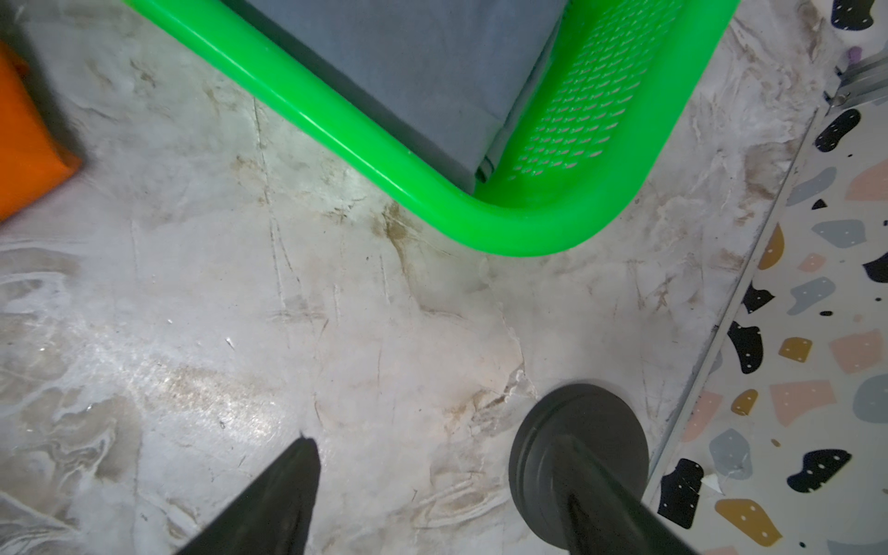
Give the two-axis move, ignoring depth, that centers the gripper on the green basket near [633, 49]. Answer in centimetres.
Answer:
right by 10.0 and up by 11.4
How far away along the pointing direction is the green basket from the gripper fingertips? Answer in centimetres. Leave out the unit.
Answer:
13.2
